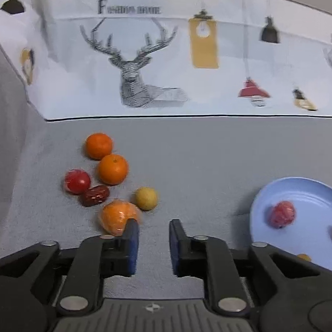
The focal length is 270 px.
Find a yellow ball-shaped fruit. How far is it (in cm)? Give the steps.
Pixel: (147, 197)
Opposite edges: (137, 189), (155, 207)
Size in the image = √((155 − 137)² + (207 − 189)²) = 25 px
Actual size ≈ 2.9 cm
Depth = focal length × actual size / size in the image = 270 × 2.9 / 25 = 31.3 cm
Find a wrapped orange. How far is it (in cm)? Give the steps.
Pixel: (118, 216)
Opposite edges: (103, 228), (131, 204)
Size in the image = √((131 − 103)² + (228 − 204)²) = 37 px
Actual size ≈ 3.9 cm
Depth = focal length × actual size / size in the image = 270 × 3.9 / 37 = 28.5 cm
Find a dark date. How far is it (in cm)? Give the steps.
Pixel: (95, 196)
Opposite edges: (81, 200), (109, 190)
Size in the image = √((109 − 81)² + (200 − 190)²) = 30 px
Actual size ≈ 3.5 cm
Depth = focal length × actual size / size in the image = 270 × 3.5 / 30 = 31.5 cm
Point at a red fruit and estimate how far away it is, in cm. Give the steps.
Pixel: (77, 181)
Opposite edges: (75, 195), (79, 169)
Size in the image = √((79 − 75)² + (195 − 169)²) = 26 px
Actual size ≈ 3.1 cm
Depth = focal length × actual size / size in the image = 270 × 3.1 / 26 = 32.2 cm
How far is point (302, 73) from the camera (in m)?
0.569
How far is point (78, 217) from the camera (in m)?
0.289
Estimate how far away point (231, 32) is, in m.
0.517
